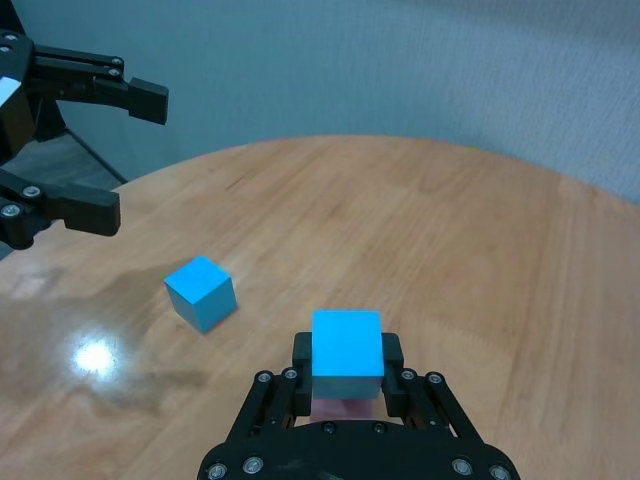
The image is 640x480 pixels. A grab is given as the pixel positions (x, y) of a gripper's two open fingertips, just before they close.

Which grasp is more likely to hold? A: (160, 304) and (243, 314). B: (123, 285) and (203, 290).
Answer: A

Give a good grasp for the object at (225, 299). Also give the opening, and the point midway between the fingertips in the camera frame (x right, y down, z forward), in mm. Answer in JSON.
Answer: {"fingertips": [[141, 331], [260, 278]], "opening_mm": 83, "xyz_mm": [-76, 40, 260]}

